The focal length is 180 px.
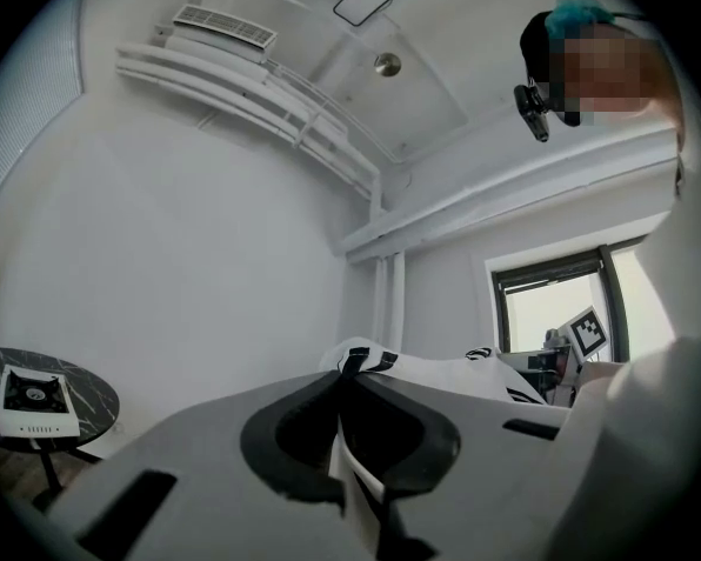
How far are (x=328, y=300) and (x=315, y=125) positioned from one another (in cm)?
156.1

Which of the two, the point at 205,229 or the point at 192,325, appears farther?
the point at 205,229

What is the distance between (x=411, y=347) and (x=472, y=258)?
0.852 metres

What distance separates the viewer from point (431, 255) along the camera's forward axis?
1.493 m

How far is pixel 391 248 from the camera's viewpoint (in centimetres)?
150.0

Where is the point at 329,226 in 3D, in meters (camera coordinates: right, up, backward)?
(-0.211, 0.564, -1.791)

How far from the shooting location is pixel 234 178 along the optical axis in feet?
3.916

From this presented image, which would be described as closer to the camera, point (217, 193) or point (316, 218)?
point (217, 193)

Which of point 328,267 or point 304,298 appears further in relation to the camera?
point 328,267

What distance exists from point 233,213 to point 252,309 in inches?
29.53

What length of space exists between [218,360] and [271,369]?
37.6cm

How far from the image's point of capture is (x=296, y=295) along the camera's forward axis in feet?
4.571

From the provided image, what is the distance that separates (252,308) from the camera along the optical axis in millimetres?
1137

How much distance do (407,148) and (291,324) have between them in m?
2.368

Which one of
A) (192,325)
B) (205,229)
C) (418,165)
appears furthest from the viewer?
(418,165)

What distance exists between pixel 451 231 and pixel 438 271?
364mm

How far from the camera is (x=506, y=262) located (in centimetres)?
113.3

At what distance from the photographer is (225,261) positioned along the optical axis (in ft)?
3.500

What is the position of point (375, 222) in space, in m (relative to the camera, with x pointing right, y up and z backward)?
(0.196, 0.445, -1.330)

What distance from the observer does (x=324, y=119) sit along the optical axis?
1246 mm

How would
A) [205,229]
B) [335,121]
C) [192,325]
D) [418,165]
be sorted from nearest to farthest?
1. [192,325]
2. [205,229]
3. [335,121]
4. [418,165]

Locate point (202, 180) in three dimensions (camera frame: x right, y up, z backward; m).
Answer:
(-1.124, 0.781, -1.012)

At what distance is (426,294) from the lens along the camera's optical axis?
4.642ft
